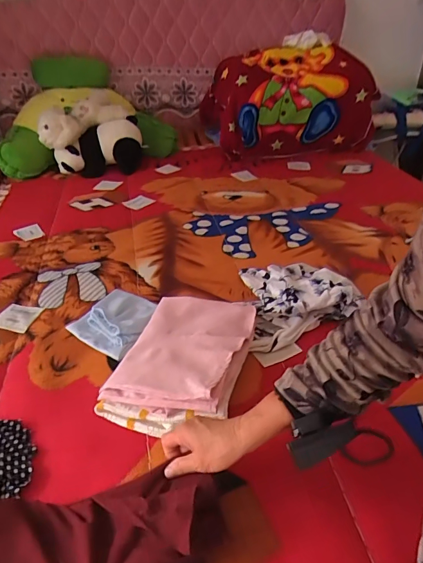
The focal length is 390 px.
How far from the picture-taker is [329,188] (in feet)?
4.12

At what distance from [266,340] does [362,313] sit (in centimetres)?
30.7

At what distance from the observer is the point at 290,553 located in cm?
42.8

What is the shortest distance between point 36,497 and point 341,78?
1.48m

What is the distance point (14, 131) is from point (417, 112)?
5.265 ft

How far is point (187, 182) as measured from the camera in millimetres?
1325

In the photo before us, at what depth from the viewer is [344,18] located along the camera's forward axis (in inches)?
65.08

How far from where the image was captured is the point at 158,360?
60.9cm

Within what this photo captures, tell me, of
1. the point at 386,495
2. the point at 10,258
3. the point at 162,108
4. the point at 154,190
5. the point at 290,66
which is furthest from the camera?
the point at 162,108

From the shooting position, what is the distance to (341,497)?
472 mm

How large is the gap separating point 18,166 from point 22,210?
278mm

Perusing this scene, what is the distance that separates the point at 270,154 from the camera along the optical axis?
4.892 ft

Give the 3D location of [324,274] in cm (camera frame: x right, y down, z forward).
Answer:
(21.3, -1.4, 73.7)

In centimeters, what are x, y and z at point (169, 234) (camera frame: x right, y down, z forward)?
(-11.1, -12.2, 102.8)

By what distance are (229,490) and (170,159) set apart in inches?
48.93

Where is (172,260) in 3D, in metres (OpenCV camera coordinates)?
(-0.090, -0.048, 0.906)

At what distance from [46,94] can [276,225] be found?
3.119 ft

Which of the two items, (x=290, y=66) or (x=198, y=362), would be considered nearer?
(x=198, y=362)

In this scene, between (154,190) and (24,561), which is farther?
(154,190)

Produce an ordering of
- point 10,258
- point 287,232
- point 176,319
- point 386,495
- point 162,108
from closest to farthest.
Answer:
point 386,495
point 176,319
point 10,258
point 287,232
point 162,108

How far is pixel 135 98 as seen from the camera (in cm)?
168.6

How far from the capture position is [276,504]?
469 mm

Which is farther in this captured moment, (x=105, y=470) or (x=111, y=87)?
(x=111, y=87)
